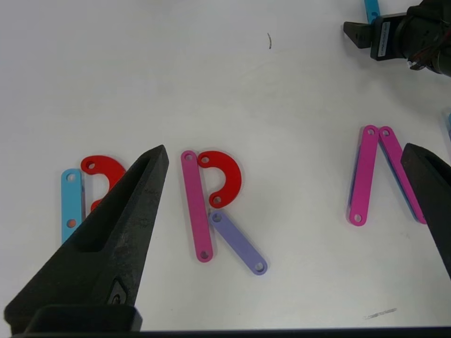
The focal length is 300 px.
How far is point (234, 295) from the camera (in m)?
0.323
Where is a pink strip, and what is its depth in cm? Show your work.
Location: (197, 209)
Edges: (188, 150), (205, 261)
Span in the image = sqrt((205 - 188)**2 + (261 - 150)**2) = 112 px
Actual span ~ 13.0 cm
Depth = focal length * actual span / span in the image = 300 * 13.0 / 112 = 34.8 cm
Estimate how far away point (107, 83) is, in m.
0.391
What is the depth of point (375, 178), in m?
0.382
